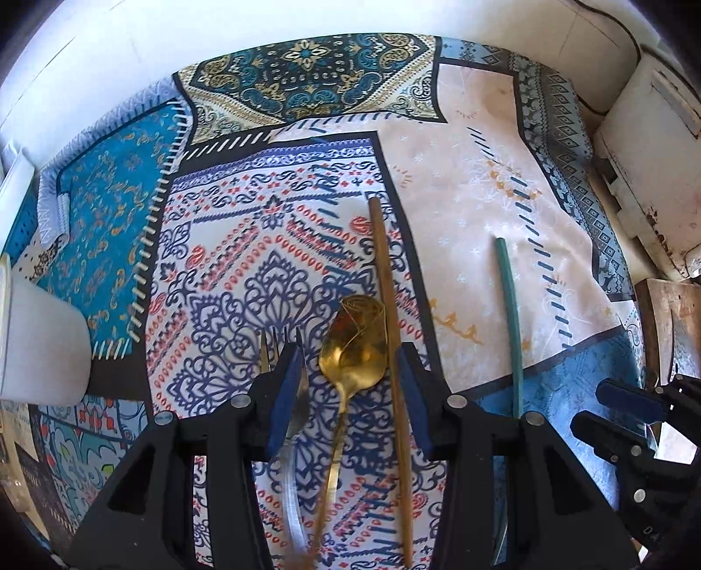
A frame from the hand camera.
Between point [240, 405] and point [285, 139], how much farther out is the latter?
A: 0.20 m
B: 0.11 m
B: 0.11 m
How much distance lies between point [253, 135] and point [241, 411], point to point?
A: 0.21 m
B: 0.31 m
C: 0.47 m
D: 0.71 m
A: 0.21 m
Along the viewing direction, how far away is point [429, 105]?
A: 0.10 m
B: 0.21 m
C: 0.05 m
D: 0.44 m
B: 0.21 m
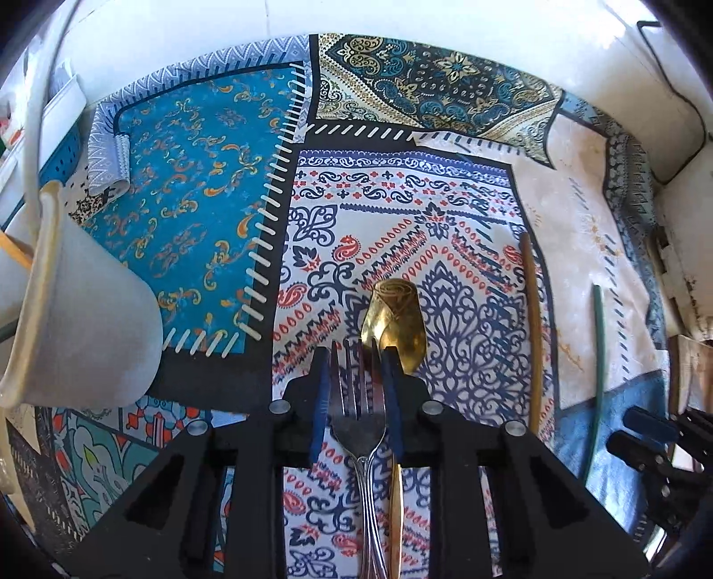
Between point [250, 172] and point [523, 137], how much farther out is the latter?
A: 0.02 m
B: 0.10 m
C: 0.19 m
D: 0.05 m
D: 0.05 m
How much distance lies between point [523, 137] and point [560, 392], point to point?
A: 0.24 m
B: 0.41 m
A: 0.24 m
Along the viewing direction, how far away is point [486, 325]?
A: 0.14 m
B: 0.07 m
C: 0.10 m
A: 0.14 m
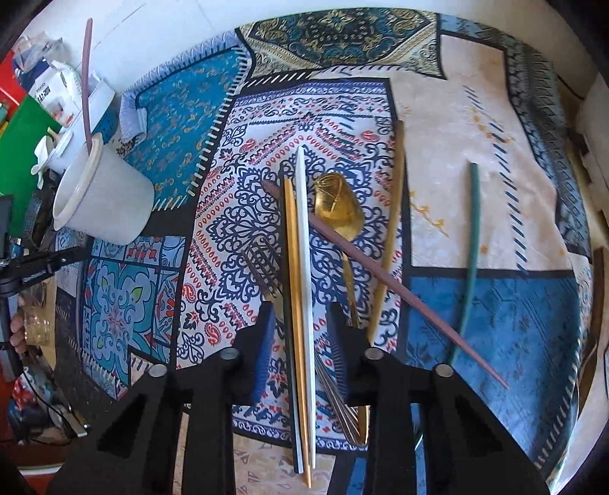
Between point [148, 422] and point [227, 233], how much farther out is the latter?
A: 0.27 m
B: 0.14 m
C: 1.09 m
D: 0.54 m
B: 0.14 m
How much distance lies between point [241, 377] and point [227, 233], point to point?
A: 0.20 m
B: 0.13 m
B: 0.13 m
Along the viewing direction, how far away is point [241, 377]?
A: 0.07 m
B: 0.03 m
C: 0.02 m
A: 0.07 m
